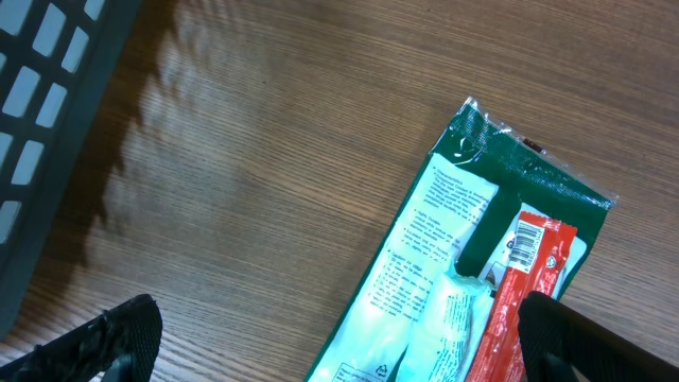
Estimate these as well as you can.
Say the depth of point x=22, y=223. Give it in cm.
It's 22.8 cm away.

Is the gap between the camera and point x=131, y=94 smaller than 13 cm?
No

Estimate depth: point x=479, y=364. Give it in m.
0.207 m from the camera.

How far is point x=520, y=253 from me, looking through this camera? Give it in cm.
The depth is 21.6 cm.

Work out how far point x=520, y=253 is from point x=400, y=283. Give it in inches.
That's roughly 3.1 in.

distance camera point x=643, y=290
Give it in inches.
Maybe 10.0 in.

